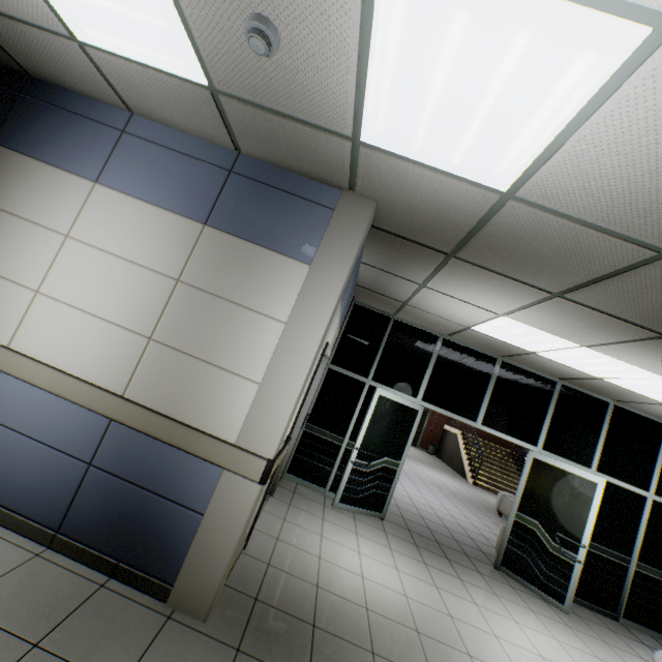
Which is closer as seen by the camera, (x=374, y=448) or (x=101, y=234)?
(x=101, y=234)

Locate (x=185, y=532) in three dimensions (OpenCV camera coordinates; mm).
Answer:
(-1035, 1433, 2357)

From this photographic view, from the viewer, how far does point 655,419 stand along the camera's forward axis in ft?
18.5

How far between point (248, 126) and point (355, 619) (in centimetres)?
409

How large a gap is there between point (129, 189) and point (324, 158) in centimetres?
165

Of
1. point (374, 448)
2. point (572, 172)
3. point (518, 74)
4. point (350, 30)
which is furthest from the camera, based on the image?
point (374, 448)

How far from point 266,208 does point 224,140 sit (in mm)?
632

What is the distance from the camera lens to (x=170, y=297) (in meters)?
2.60

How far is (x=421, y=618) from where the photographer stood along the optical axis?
3275 mm

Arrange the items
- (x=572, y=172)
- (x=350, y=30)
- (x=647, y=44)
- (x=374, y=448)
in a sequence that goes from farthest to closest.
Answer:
(x=374, y=448) > (x=572, y=172) > (x=350, y=30) > (x=647, y=44)

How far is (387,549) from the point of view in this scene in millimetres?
4453

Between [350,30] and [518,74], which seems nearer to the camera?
[518,74]

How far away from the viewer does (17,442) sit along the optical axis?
2459 mm

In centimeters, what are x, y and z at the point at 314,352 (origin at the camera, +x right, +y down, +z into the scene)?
(-12, 16, 250)

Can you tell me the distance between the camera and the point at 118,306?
259 cm

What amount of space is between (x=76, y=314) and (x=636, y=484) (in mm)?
8124

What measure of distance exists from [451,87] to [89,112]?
3026 millimetres

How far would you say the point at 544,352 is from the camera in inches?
183

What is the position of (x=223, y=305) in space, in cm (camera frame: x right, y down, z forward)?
(-84, -20, 258)

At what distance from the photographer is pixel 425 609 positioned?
3.44 meters

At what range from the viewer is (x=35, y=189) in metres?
2.74

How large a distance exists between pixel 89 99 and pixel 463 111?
3133 millimetres

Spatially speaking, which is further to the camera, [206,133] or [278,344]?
[206,133]
